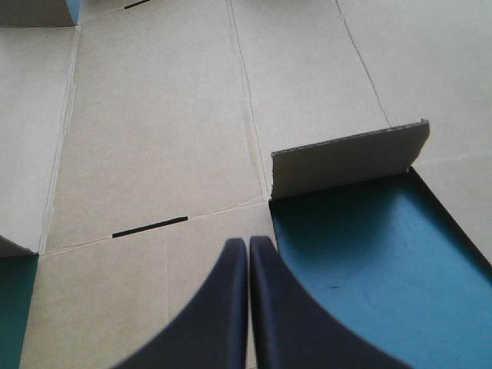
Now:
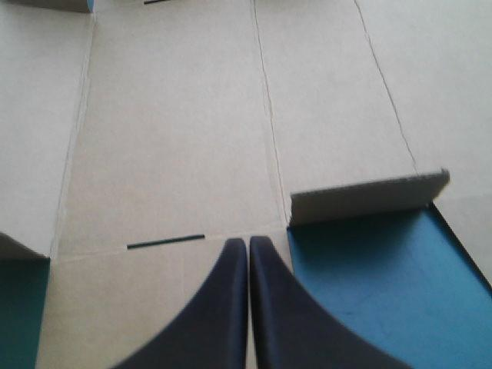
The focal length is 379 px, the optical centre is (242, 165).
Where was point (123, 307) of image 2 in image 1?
[108, 293]
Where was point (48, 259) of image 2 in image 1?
[36, 254]
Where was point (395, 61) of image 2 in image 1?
[370, 36]
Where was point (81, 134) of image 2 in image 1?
[67, 135]
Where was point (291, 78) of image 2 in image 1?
[268, 63]
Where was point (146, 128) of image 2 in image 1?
[129, 123]
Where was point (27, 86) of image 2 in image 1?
[16, 96]
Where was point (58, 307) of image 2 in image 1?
[45, 299]
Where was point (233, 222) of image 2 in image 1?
[215, 203]
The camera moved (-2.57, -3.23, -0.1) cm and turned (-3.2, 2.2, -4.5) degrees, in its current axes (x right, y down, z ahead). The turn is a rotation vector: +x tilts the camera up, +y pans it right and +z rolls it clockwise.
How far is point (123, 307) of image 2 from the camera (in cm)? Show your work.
Match in image 1: (108, 293)
Lens distortion: small
Without the rotation = (108, 293) rotated by (3.2, -2.2, 4.5) degrees = (85, 260)
Shift in y = 260 - 307 = -47 px
Pixels from centre = 260 - 165 = 95 px
Depth = (focal length · move down - pixels from centre · move ahead) / shift = (379 · (-3.23) - 95 · (-0.1)) / (-47) = (-1224.17 - (-9.5)) / (-47) = -1214.67 / (-47) = 25.8 cm
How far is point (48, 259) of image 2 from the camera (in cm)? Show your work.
Match in image 1: (36, 254)
Lens distortion: small
Without the rotation = (36, 254) rotated by (3.2, -2.2, 4.5) degrees = (13, 217)
Shift in y = 217 - 259 = -42 px
Pixels from centre = 217 - 165 = 52 px
Depth = (focal length · move down - pixels from centre · move ahead) / shift = (379 · (-3.23) - 52 · (-0.1)) / (-42) = (-1224.17 - (-5.2)) / (-42) = -1218.97 / (-42) = 29.0 cm
